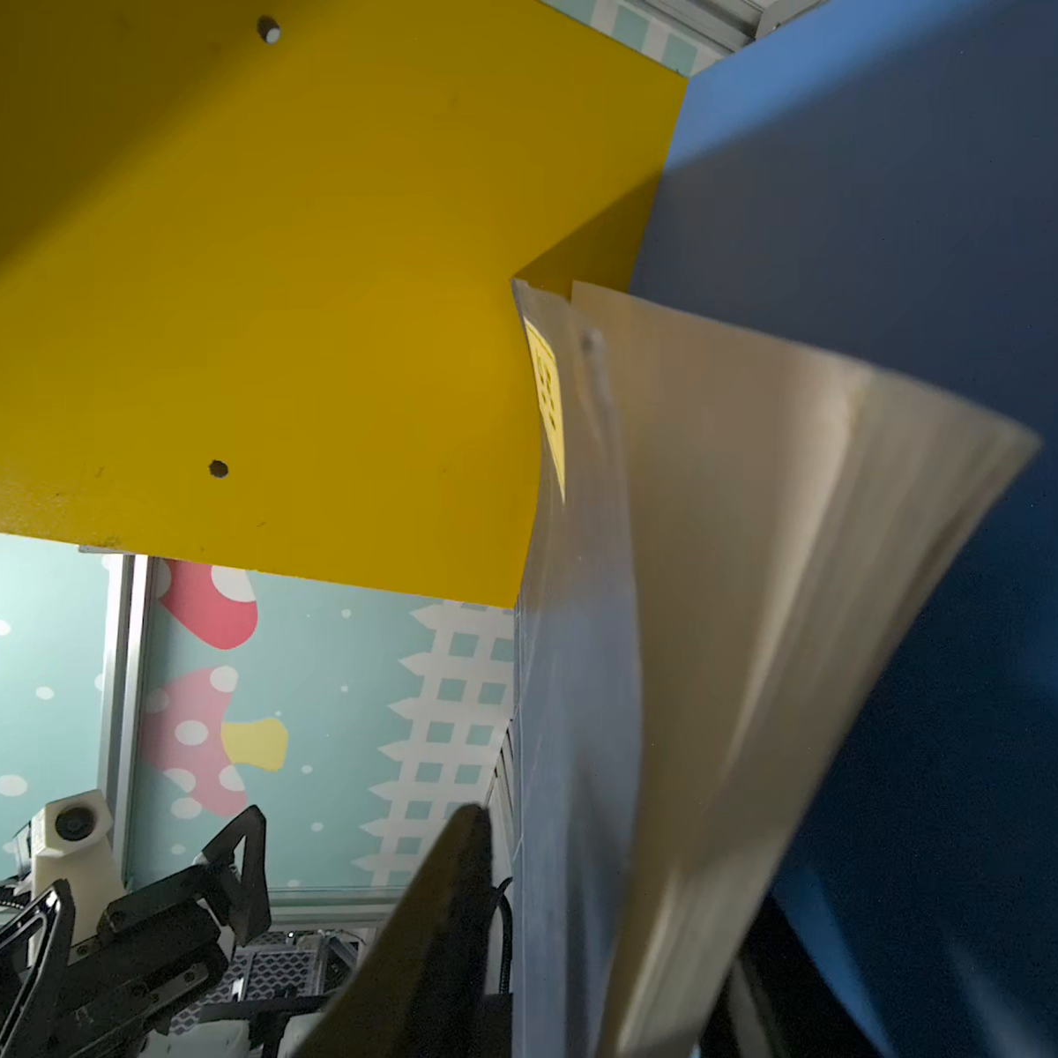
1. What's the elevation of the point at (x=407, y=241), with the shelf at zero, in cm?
8.3
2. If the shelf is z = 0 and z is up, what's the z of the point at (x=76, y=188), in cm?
17.5
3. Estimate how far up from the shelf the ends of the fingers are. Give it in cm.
4.0
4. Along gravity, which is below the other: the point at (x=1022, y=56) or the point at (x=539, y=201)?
point at (x=1022, y=56)
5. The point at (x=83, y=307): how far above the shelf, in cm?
17.4
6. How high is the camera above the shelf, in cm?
7.6
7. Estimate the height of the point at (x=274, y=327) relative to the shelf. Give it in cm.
12.0
